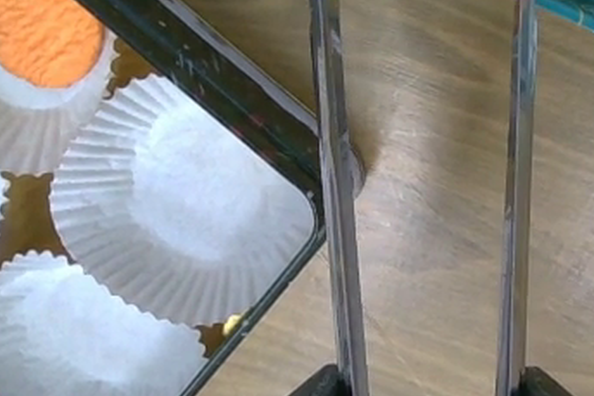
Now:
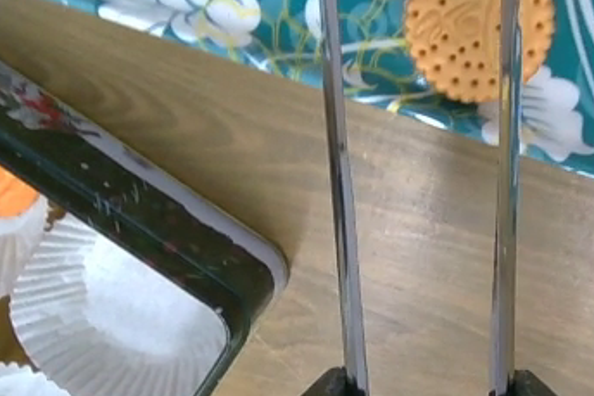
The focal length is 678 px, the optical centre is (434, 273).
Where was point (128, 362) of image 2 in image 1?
[173, 265]
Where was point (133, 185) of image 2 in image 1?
[212, 55]
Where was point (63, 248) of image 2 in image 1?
[118, 125]
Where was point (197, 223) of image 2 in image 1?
[278, 107]
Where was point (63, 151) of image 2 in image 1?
[138, 4]
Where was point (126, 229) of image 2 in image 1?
[211, 93]
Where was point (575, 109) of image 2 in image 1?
out of view
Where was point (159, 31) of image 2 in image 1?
out of view
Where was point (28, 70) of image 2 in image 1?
out of view
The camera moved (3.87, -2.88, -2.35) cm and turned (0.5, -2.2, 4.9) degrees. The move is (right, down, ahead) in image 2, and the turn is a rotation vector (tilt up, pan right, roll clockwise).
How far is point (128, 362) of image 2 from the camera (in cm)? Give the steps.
Match in image 1: (173, 265)
Lens distortion: small
Corrected for the turn = (173, 265) rotated by (-0.5, 2.2, -4.9) degrees = (203, 292)
Parallax in x = 203 - 128 = 75 px
Pixels from centre = 203 - 434 = -231 px
Depth = (focal length × move right - pixels from centre × move ahead) / parallax = (678 × 3.87 - (-231) × (-2.35)) / 75 = (2623.86 - 542.85) / 75 = 2081.01 / 75 = 27.7 cm
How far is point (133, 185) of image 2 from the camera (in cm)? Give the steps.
Match in image 1: (212, 55)
Lens distortion: small
Corrected for the turn = (212, 55) rotated by (-0.5, 2.2, -4.9) degrees = (224, 82)
Parallax in y = 82 - 185 = -103 px
Pixels from centre = 82 - 273 = -191 px
Depth = (focal length × move down - pixels from centre × move ahead) / parallax = (678 × (-2.88) - (-191) × (-2.35)) / (-103) = (-1952.64 - 448.85) / (-103) = -2401.49 / (-103) = 23.3 cm
